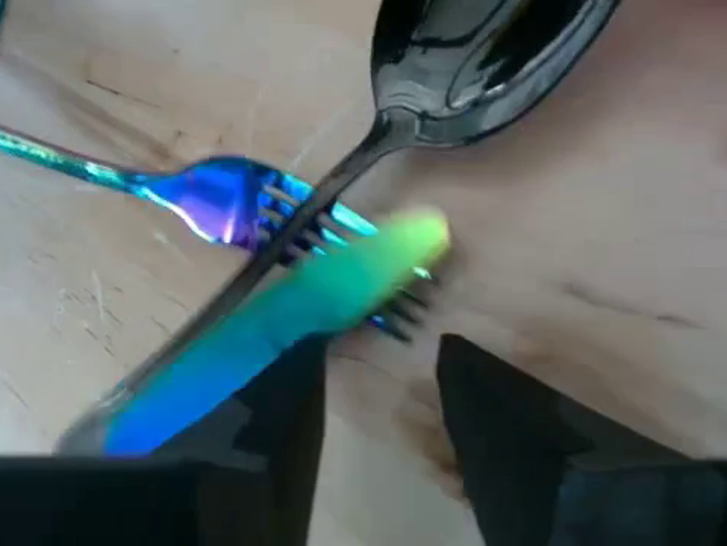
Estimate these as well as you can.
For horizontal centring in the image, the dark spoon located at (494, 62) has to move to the left.
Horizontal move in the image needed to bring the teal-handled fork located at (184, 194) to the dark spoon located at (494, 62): right.
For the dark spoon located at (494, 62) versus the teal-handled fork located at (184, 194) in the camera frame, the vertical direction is up.
